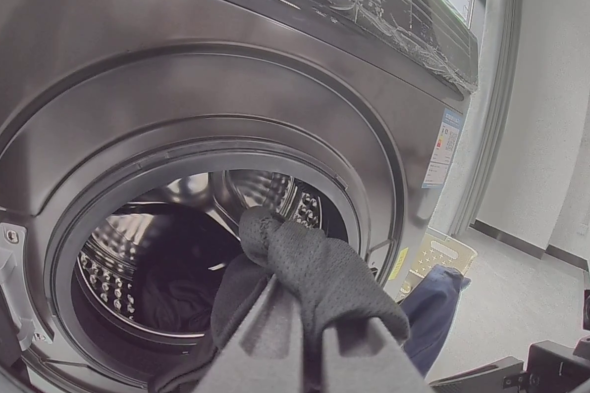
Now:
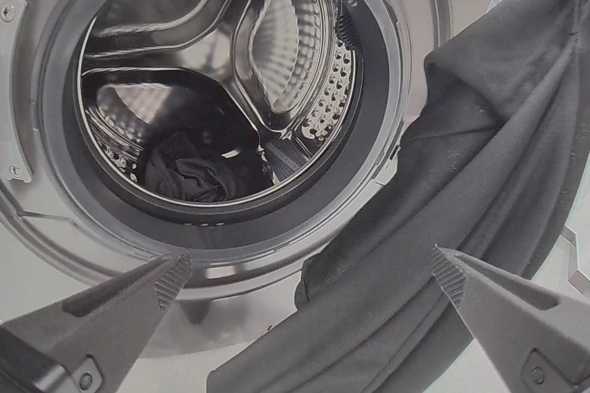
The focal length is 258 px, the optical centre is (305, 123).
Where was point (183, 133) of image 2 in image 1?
[172, 253]
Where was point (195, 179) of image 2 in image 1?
[188, 302]
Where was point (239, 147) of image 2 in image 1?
[227, 258]
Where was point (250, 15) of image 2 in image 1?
hidden
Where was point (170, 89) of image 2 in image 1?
[156, 216]
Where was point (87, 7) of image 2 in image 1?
[77, 238]
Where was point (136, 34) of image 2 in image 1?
hidden
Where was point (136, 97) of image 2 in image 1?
[126, 225]
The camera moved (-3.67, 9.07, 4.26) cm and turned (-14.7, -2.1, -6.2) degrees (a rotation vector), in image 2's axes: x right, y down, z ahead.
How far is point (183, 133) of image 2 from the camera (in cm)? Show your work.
Same point in image 1: (172, 253)
Lens distortion: too large to triangulate
Estimated depth ≈ 47.1 cm
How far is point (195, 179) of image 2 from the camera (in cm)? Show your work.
Same point in image 1: (188, 302)
Lens distortion: too large to triangulate
Estimated depth ≈ 39.6 cm
